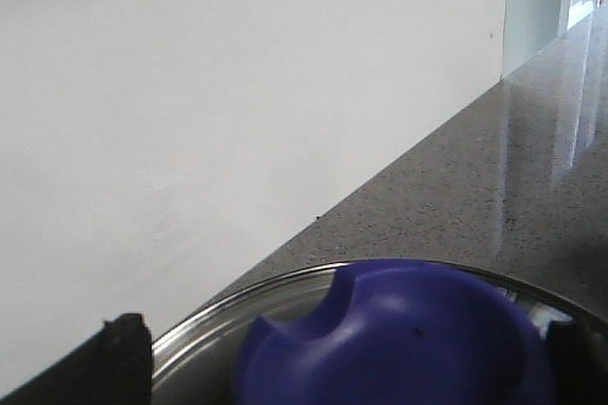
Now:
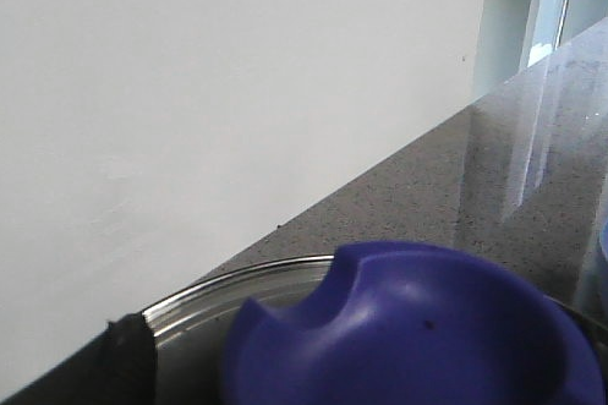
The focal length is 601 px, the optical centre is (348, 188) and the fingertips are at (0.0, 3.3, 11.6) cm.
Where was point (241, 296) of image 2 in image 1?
[269, 304]
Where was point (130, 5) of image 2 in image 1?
[160, 23]
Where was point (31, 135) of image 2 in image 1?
[82, 154]
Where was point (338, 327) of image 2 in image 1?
[338, 336]
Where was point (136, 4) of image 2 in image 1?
[165, 21]
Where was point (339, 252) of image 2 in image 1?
[340, 271]
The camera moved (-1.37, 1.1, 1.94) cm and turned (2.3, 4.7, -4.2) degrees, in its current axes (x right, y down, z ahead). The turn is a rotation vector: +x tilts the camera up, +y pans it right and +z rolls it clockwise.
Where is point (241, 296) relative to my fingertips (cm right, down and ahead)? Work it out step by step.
Same point in image 1: (269, 304)
Lens distortion: small
Without the rotation = (269, 304) rotated by (-2.3, -4.7, 4.2) degrees = (208, 323)
Parallax in x = 208 - 241 = -33 px
Pixels from centre = 208 - 348 = -140 px
Depth = (focal length · move right - pixels from centre · move ahead) / parallax = (601 · (-1.37) - (-140) · 1.94) / (-33) = (-823.37 - (-271.6)) / (-33) = -551.77 / (-33) = 16.7 cm
Right of the camera = (x - centre x) · depth / focal length = (241 - 348) · 16.7 / 601 = -3.0 cm
Down from the camera = (y - centre y) · depth / focal length = (296 - 188) · 16.7 / 601 = 3.0 cm
From the fingertips = (right, down, depth) - fingertips = (-3.0, 3.0, 16.7) - (0.0, 3.3, 11.6) = (-3.0, -0.3, 5.1) cm
Would the fingertips close on that exact spot? no
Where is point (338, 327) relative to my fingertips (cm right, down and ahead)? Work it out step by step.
Same point in image 1: (338, 336)
Lens distortion: small
Without the rotation = (338, 336) rotated by (-2.3, -4.7, 4.2) degrees = (276, 360)
Parallax in x = 276 - 338 = -62 px
Pixels from centre = 276 - 348 = -72 px
Depth = (focal length · move right - pixels from centre · move ahead) / parallax = (601 · (-1.37) - (-72) · 1.94) / (-62) = (-823.37 - (-139.68)) / (-62) = -683.69 / (-62) = 11.0 cm
Right of the camera = (x - centre x) · depth / focal length = (338 - 348) · 11.0 / 601 = -0.2 cm
Down from the camera = (y - centre y) · depth / focal length = (327 - 188) · 11.0 / 601 = 2.5 cm
From the fingertips = (right, down, depth) - fingertips = (-0.2, 2.5, 11.0) - (0.0, 3.3, 11.6) = (-0.2, -0.8, -0.6) cm
Would the fingertips close on that exact spot? yes
